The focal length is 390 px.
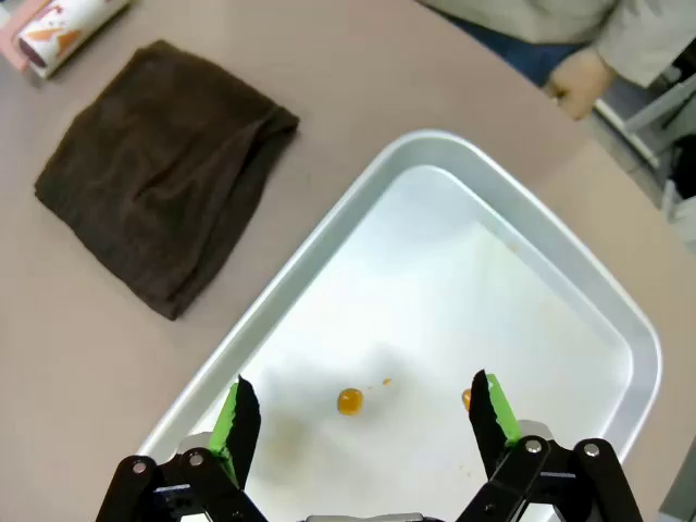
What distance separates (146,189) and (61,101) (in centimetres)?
14.3

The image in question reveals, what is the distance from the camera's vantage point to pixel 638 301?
0.935ft

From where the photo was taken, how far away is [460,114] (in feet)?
0.95

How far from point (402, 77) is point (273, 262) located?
177 mm

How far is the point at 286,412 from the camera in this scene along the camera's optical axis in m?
0.23

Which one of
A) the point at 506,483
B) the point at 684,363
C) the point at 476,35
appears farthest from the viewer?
the point at 476,35

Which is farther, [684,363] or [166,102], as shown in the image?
[684,363]

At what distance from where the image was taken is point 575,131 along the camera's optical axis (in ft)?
1.00

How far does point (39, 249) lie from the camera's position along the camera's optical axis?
0.745 ft

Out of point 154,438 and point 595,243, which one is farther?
point 595,243

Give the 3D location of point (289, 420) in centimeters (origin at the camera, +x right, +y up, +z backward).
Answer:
(-3.6, -9.5, -23.3)

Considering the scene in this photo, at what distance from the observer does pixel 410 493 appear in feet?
0.77

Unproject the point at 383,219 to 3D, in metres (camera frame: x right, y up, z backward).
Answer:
(0.024, 0.033, -0.264)

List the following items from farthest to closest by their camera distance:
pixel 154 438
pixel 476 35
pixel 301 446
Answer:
1. pixel 476 35
2. pixel 301 446
3. pixel 154 438

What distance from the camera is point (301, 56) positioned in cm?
28.0

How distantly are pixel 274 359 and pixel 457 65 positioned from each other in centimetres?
27.4

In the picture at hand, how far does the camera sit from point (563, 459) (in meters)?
0.08

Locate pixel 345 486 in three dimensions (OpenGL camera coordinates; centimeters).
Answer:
(-0.2, -14.1, -23.0)

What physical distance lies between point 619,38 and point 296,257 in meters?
0.43

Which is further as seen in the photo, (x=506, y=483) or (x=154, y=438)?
(x=154, y=438)

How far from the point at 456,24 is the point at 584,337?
0.37 meters

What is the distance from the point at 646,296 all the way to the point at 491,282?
172 millimetres

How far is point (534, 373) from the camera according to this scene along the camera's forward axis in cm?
26.0
